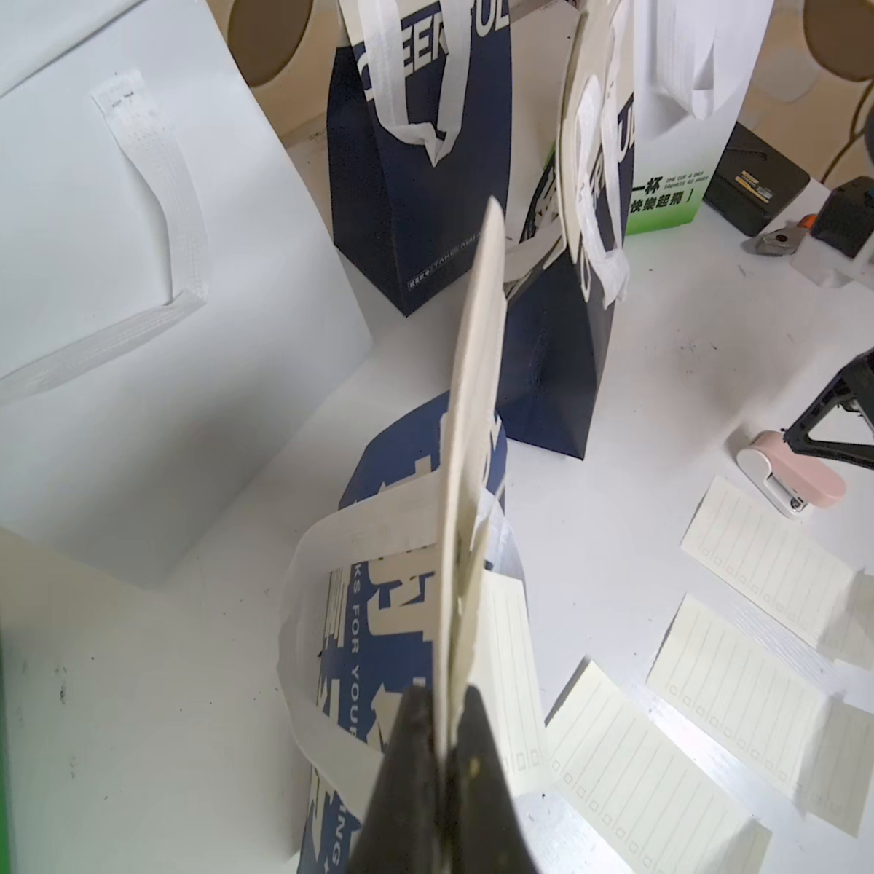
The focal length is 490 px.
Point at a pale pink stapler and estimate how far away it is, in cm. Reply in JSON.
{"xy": [796, 481], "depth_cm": 37.2}
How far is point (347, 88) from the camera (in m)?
0.286
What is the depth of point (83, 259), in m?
0.228
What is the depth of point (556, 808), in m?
0.292
